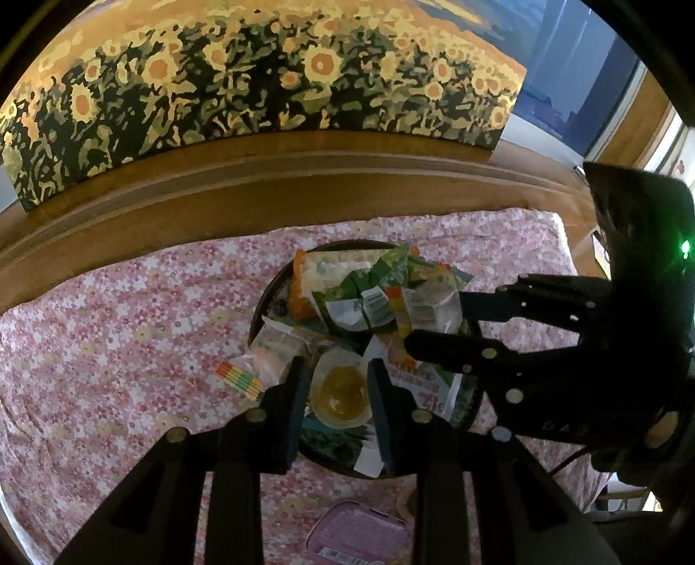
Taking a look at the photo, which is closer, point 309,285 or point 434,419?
point 434,419

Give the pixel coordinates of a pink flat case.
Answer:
(359, 534)

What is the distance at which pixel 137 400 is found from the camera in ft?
0.444

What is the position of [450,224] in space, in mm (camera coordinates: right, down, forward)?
(115, -72, 243)

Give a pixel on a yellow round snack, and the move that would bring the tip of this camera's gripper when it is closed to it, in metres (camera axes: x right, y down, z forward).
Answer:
(340, 393), offset (0.003, 0.018, 0.005)

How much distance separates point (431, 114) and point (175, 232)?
0.779ft

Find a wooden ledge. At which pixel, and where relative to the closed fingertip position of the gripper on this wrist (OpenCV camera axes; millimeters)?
(261, 183), offset (-49, -110, 30)

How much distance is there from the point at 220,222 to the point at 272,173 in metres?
0.051

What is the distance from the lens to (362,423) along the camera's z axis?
139 millimetres

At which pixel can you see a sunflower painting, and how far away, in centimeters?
(261, 73), 12.6 centimeters

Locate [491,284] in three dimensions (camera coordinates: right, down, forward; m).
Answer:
(0.160, -0.012, 0.240)

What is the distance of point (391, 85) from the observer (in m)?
0.159

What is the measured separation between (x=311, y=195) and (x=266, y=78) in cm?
9.6

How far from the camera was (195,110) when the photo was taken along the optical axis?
0.428ft

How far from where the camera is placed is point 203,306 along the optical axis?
0.171m

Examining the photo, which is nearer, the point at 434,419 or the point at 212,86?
the point at 434,419

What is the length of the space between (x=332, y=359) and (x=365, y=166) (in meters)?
0.138

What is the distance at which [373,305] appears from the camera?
14.5cm

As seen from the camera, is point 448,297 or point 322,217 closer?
point 448,297

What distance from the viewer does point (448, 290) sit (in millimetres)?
140

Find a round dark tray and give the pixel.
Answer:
(277, 286)

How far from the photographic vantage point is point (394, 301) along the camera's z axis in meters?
0.146
